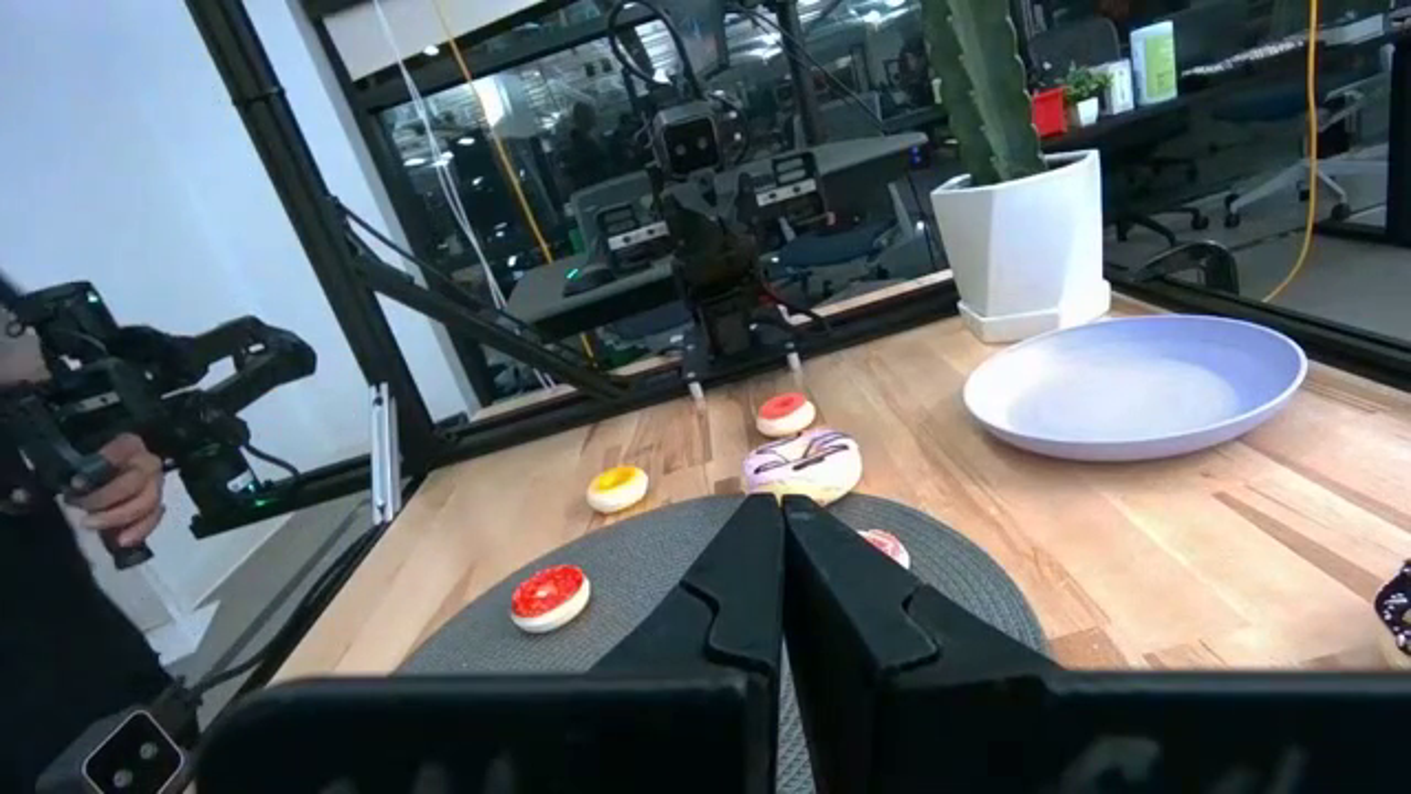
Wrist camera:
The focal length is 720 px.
Q1. Does a 3.6 inches opening suffice to grasp the donut seen at (552, 594) across its width? (yes/no)
A1. yes

Q2. Report the depth value at the donut seen at (552, 594). [inches]
A2. 17.0

